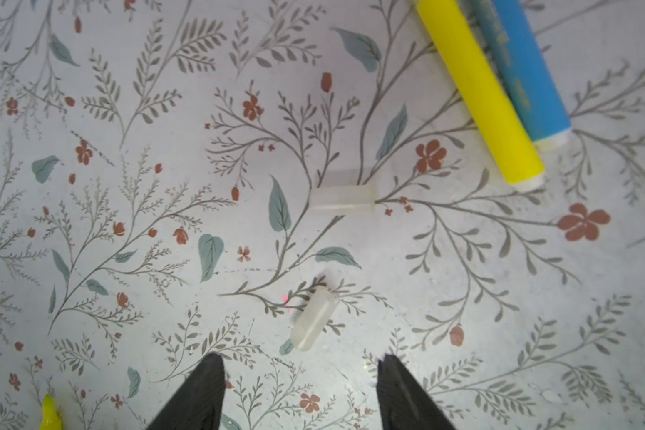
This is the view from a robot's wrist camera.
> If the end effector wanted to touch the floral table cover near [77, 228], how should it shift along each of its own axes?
Left by 18.5 cm, down by 2.4 cm and forward by 13.4 cm.
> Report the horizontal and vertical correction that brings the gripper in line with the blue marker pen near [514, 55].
Right by 9.4 cm and up by 9.1 cm.
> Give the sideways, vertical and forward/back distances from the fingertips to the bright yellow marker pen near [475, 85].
Right by 8.0 cm, up by 7.9 cm and forward by 7.9 cm.
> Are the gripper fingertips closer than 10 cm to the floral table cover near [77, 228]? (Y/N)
N.
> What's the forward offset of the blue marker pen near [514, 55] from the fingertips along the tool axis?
About 7.9 cm.
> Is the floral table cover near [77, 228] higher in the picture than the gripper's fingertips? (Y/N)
Y.
